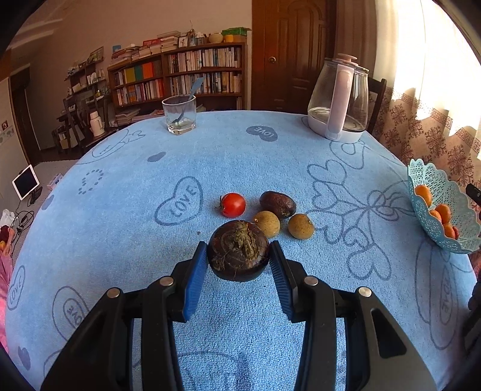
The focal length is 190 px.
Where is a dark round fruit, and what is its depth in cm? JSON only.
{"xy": [237, 249], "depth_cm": 10.6}
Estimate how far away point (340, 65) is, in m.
0.261
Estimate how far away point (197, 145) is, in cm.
32.3
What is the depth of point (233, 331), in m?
0.117
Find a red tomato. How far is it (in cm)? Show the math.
Position in the image: (233, 202)
Edges: (220, 205), (245, 205)
Apparent span = 245 - 220 = 25 px
True span ≈ 2.7 cm
Distance = focal length * true span / apparent span = 190 * 2.7 / 25 = 20.5 cm
